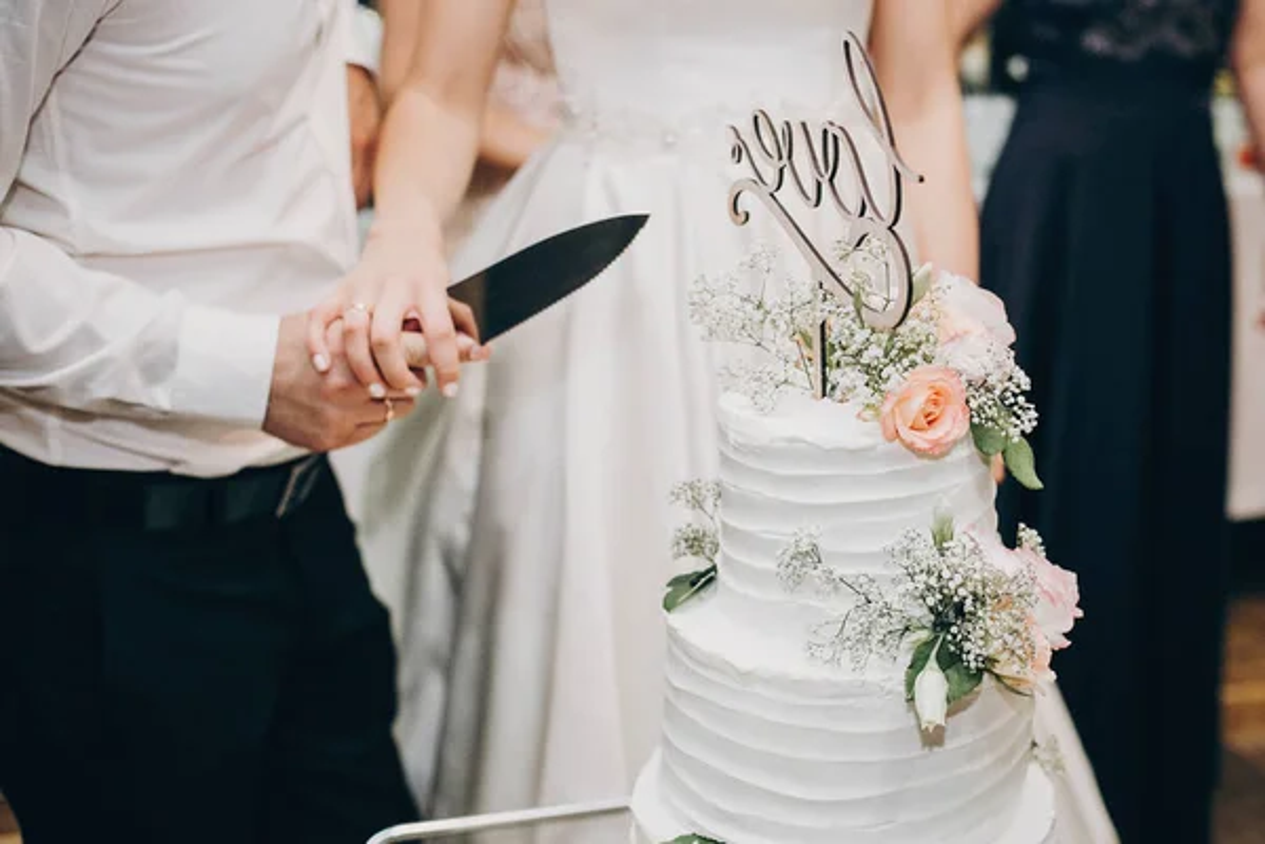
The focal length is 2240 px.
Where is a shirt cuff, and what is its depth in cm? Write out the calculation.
Pixel: (224, 366)
Edges: (218, 420), (232, 313)
Size in the image = √((232 - 218)² + (420 - 313)²) = 108 px
Real size ≈ 7.1 cm
Distance = focal length · real size / size in the image = 2240 · 7.1 / 108 = 147.3 cm
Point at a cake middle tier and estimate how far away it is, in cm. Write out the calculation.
Pixel: (829, 490)
Edges: (722, 494), (994, 486)
Size in the image = √((994 - 722)² + (494 - 486)²) = 272 px
Real size ≈ 14.9 cm
Distance = focal length · real size / size in the image = 2240 · 14.9 / 272 = 122.7 cm
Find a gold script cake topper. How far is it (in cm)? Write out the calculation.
Pixel: (823, 186)
Edges: (844, 39), (873, 325)
Size in the image = √((873 - 844)² + (325 - 39)²) = 287 px
Real size ≈ 16.2 cm
Distance = focal length · real size / size in the image = 2240 · 16.2 / 287 = 126.4 cm
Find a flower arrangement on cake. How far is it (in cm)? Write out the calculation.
Pixel: (880, 363)
Edges: (694, 292), (1036, 414)
Size in the image = √((1036 - 694)² + (414 - 292)²) = 363 px
Real size ≈ 20.2 cm
Distance = focal length · real size / size in the image = 2240 · 20.2 / 363 = 124.7 cm
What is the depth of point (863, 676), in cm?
120.3
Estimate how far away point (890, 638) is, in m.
1.21
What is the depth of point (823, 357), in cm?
124.8
